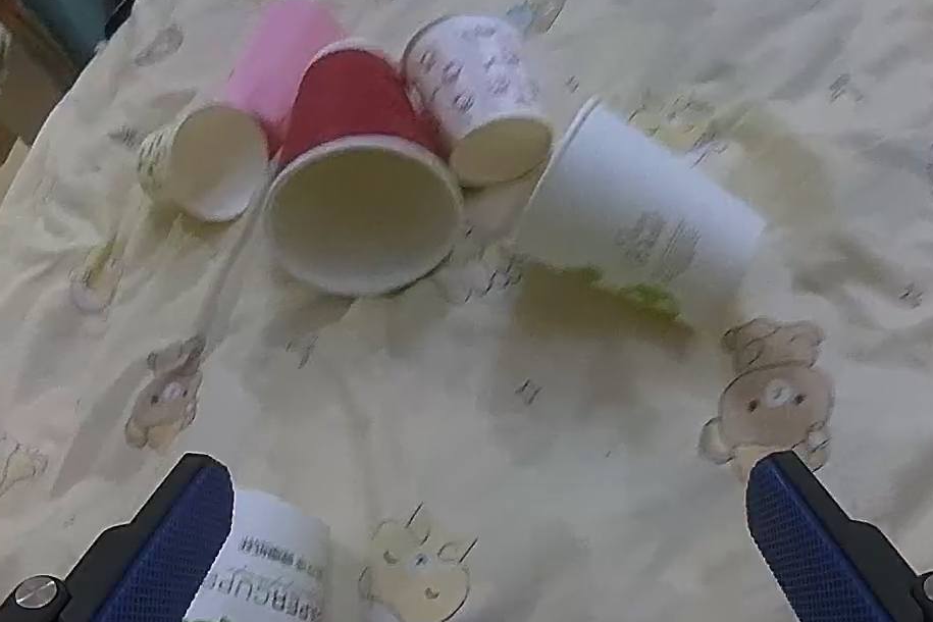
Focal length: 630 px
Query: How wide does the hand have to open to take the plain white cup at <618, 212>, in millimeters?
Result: roughly 56mm
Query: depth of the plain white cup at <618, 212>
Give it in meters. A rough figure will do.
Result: 0.22m, roughly.
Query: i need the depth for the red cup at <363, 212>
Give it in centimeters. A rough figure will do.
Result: Looks like 27cm.
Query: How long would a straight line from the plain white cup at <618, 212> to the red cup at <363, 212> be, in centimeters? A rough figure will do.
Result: Somewhere around 11cm.
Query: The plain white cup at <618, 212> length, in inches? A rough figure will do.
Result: Maybe 3in.
